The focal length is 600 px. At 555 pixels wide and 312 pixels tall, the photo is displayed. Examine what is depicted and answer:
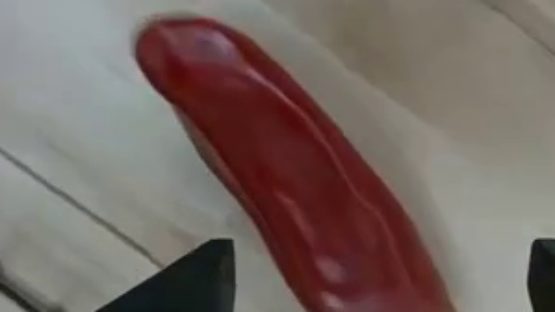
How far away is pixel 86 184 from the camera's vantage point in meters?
0.192

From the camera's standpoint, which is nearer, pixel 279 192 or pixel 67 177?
pixel 279 192

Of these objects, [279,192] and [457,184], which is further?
[457,184]

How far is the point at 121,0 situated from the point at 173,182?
0.178ft

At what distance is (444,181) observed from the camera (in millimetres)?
171

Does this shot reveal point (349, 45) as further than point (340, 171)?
Yes

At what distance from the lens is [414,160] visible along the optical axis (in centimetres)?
17.1

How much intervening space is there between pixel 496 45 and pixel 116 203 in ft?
0.401

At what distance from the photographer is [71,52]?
0.599 feet

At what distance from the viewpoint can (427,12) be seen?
16.1 cm

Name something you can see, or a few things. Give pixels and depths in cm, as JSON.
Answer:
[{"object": "red chili pepper", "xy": [305, 218], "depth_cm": 14.7}]

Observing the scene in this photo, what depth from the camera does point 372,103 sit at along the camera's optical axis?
0.556ft

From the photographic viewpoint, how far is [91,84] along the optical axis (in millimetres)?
184

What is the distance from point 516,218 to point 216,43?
98 mm

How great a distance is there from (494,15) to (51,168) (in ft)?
0.455

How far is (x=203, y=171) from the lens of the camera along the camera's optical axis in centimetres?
18.4

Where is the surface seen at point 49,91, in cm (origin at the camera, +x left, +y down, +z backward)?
(6.7, -1.9, -18.7)

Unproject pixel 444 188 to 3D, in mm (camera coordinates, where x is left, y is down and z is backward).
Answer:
(-49, 9, -172)
